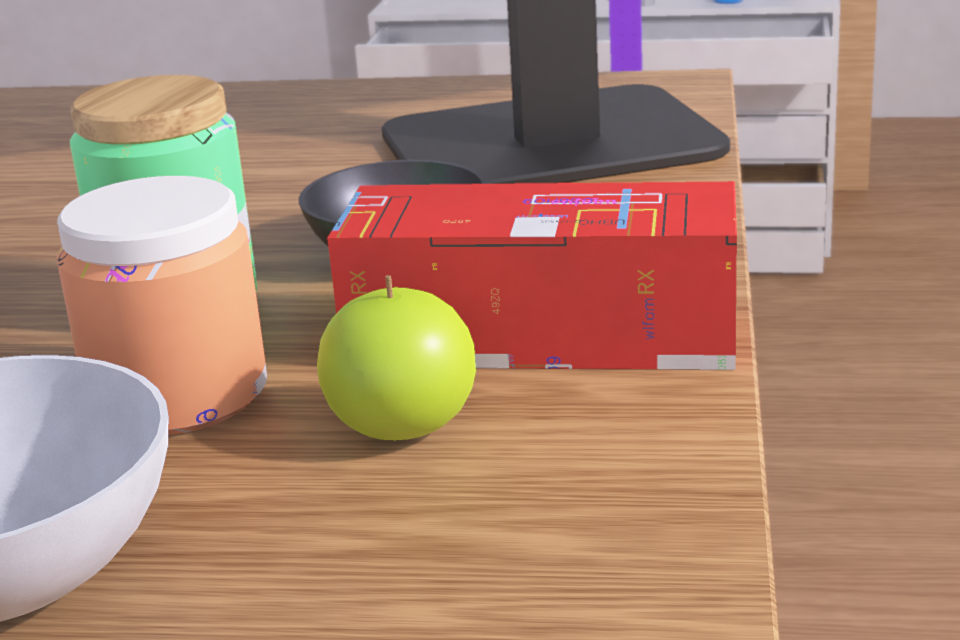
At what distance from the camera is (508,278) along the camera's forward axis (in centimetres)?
72.3

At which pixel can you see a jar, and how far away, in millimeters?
(166, 292), 669 millimeters

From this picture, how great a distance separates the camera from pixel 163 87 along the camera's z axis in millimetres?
801

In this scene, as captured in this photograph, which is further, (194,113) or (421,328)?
(194,113)

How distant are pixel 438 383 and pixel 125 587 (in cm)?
15.8

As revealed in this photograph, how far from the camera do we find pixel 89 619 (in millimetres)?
574

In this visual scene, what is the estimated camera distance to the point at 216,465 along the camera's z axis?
0.68m

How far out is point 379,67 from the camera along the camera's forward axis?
2581 millimetres

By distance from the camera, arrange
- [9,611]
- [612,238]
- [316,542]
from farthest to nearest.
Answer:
[612,238] → [316,542] → [9,611]

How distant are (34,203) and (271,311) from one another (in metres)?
0.28

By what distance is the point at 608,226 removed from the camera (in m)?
0.71

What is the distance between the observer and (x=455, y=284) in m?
0.73

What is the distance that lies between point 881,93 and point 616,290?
2912 mm

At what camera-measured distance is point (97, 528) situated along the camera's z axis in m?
0.55

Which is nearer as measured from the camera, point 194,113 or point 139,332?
point 139,332

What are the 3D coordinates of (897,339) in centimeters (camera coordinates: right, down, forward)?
(68.0, 3.2, 243.1)

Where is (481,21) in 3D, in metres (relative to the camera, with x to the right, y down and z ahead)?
(0.003, -0.576, 2.878)

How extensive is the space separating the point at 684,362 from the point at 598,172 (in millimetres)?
283

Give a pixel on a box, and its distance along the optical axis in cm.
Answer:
[557,268], 71.7 cm
